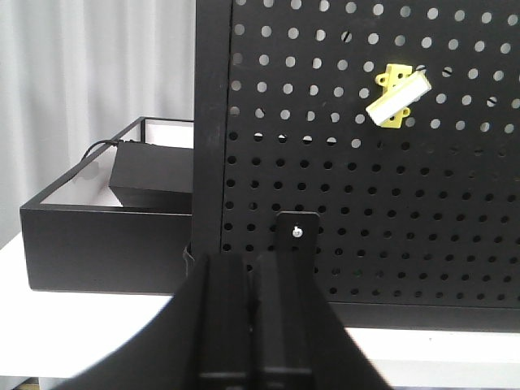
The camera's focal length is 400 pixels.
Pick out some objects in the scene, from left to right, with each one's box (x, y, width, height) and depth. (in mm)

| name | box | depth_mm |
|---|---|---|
| black open box | [20, 117, 173, 177] | 305 |
| black rectangular box | [109, 141, 84, 71] | 312 |
| black perforated metal panel | [222, 0, 298, 308] | 272 |
| white rectangular block | [366, 72, 65, 54] | 228 |
| yellow plastic bracket | [375, 63, 39, 65] | 236 |

